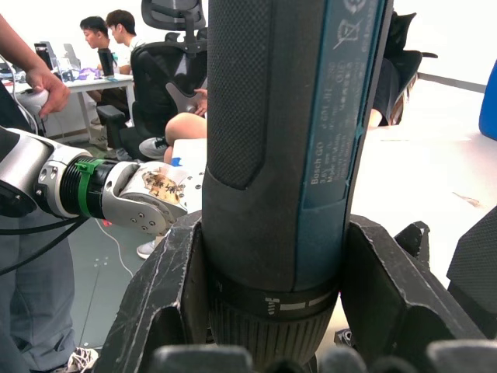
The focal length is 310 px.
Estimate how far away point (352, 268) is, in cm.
7.5
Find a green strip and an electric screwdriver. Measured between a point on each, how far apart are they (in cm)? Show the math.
Green strip: at (85, 167), depth: about 26.4 cm
Electric screwdriver: at (293, 67), depth: about 5.4 cm
Gap across the image: about 15.2 cm
Depth gap = 26.4 - 5.4 = 21.0 cm
Straight-line distance = sqrt(gap across the image^2 + depth gap^2) = sqrt(15.2^2 + 21.0^2) = 25.9 cm
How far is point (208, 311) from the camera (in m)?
0.08
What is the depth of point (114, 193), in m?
0.26
